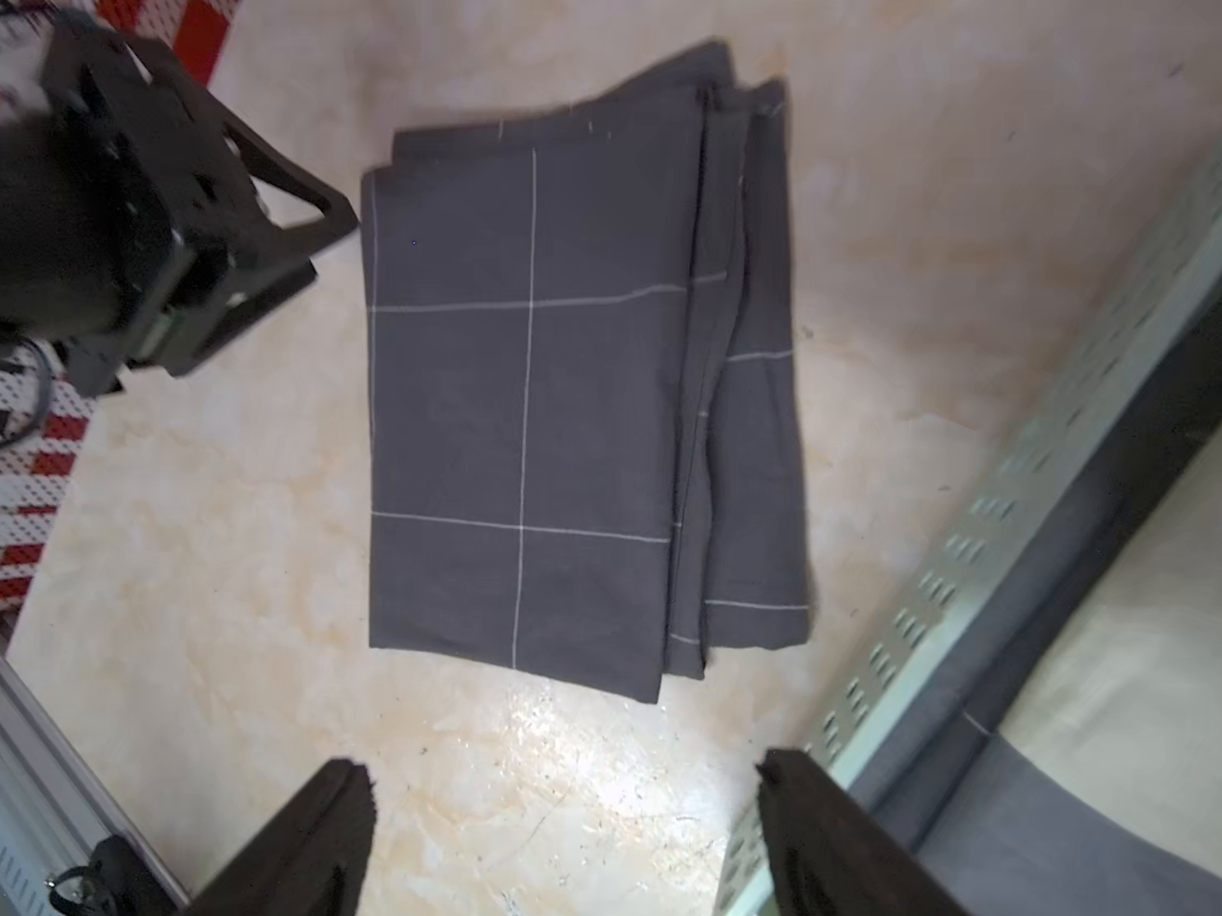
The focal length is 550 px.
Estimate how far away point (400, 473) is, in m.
0.286
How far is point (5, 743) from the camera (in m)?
0.422
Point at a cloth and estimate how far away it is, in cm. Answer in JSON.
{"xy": [589, 501], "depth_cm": 24.2}
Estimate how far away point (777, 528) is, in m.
0.221
